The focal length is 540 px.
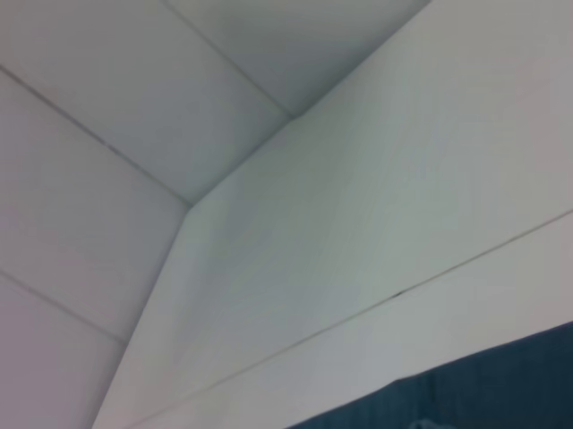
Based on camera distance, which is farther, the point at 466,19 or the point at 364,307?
the point at 466,19

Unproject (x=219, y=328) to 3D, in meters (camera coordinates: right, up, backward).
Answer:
(-0.104, -0.161, -0.784)

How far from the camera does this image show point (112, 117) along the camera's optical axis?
124.6 centimetres

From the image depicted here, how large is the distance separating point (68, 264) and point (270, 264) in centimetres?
54.7

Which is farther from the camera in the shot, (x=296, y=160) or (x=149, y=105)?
(x=149, y=105)

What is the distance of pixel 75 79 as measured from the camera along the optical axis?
119.6 centimetres

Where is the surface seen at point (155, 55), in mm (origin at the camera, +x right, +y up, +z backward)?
(-275, 326, -1101)

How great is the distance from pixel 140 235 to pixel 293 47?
0.57 meters

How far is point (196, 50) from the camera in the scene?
1.07 metres

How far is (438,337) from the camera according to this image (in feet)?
1.40

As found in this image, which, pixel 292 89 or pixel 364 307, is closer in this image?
pixel 364 307

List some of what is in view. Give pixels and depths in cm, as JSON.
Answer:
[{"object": "blue shirt", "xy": [488, 389], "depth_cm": 35.6}]

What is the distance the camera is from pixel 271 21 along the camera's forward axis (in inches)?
38.89

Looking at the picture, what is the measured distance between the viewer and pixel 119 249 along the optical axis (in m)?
1.22

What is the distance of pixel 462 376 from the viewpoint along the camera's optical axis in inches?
14.91

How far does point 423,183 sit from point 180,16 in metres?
0.66

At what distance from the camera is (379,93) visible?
83.0cm

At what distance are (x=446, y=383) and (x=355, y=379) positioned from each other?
0.11 m
